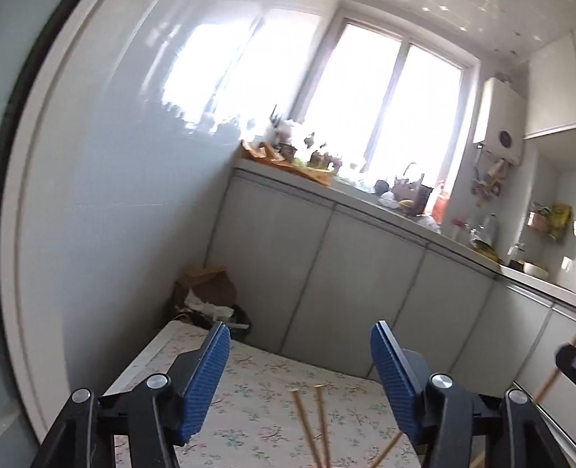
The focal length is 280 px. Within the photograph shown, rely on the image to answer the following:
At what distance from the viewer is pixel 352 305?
1.01 meters

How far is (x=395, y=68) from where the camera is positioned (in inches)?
60.22

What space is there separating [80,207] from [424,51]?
7.061 ft

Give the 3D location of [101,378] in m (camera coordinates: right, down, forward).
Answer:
(-0.421, 0.304, 0.449)

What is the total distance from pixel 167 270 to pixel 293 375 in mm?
438

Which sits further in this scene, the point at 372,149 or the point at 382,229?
the point at 372,149

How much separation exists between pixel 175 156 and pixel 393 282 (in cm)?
85.7

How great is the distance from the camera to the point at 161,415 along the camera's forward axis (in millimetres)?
58

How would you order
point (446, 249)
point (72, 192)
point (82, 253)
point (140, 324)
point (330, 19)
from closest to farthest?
point (72, 192)
point (82, 253)
point (140, 324)
point (446, 249)
point (330, 19)

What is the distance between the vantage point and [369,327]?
3.332 ft

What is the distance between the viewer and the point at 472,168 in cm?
140.6

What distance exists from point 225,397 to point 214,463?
0.15 meters

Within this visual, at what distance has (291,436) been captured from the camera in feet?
1.27

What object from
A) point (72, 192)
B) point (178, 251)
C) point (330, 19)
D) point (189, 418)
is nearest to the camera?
point (189, 418)

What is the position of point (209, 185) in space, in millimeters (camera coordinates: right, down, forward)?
(-245, -152, 834)

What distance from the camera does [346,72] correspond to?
157.9 centimetres

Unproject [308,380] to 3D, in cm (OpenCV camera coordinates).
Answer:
(4.3, 33.2, 56.8)

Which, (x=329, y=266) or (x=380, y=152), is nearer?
(x=329, y=266)

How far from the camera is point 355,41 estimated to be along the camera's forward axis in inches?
61.31

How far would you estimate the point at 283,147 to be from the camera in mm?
1503

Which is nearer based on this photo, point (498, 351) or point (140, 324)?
point (140, 324)

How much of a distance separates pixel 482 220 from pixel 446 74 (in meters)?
1.08

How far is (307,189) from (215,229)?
36.9cm
